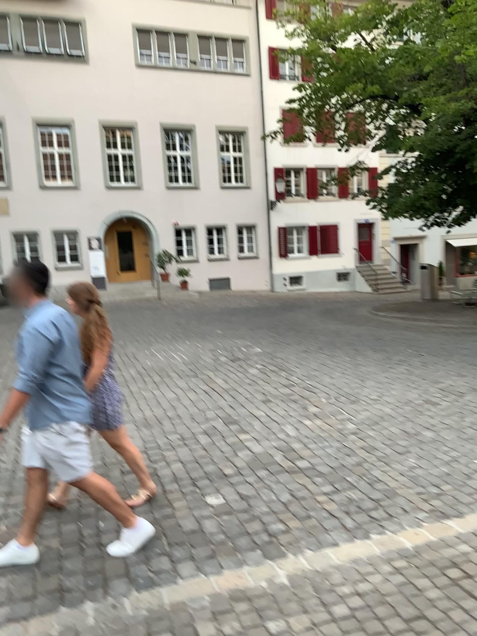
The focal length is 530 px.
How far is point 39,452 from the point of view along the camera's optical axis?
306cm

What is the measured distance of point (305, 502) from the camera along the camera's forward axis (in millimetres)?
3783

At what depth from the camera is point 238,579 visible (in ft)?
9.68

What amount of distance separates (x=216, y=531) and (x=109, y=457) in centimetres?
155

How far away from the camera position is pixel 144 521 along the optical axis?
3.49m

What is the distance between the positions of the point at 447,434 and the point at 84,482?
3347 mm

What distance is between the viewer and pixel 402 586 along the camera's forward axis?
2836mm

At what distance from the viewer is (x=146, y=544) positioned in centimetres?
328

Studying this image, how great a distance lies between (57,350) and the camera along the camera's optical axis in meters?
2.88

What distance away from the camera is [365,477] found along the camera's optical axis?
13.6 ft

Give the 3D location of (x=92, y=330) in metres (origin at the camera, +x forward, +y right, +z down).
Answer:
(3.58, -1.00, 0.10)

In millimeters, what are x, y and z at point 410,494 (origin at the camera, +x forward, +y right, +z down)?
(3842, 1234, 1291)

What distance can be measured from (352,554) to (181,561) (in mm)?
1016

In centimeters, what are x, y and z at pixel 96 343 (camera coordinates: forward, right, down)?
(358, -96, 18)

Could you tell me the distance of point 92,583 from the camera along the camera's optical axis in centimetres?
295
